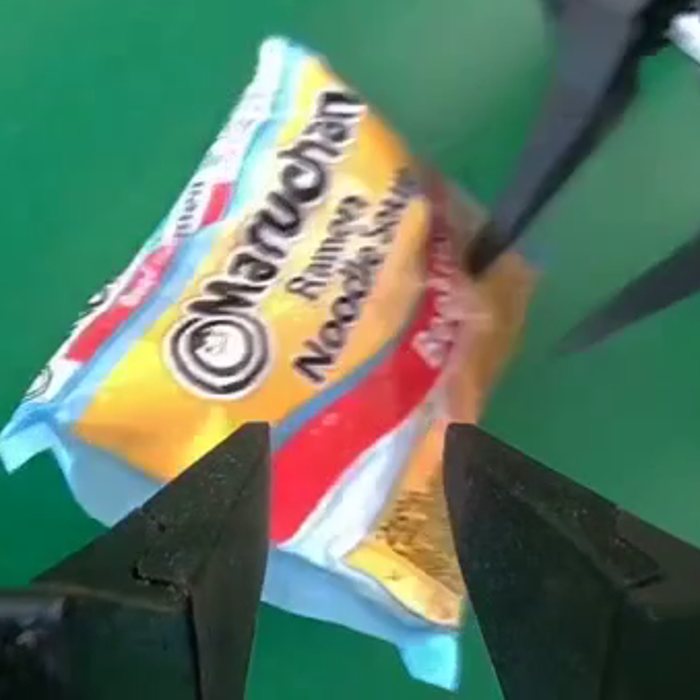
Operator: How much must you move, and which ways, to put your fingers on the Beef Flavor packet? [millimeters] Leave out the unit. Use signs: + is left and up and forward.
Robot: (11, 4, 57)
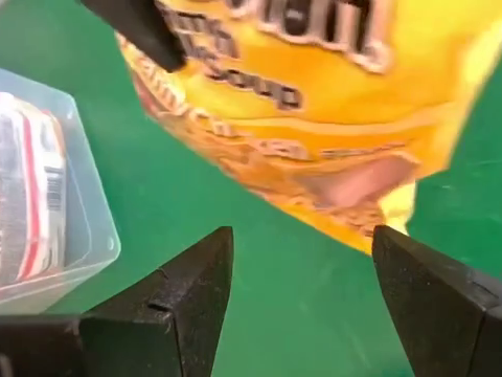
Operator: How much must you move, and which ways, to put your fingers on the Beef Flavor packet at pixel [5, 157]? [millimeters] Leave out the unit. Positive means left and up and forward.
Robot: (175, 2, 100)
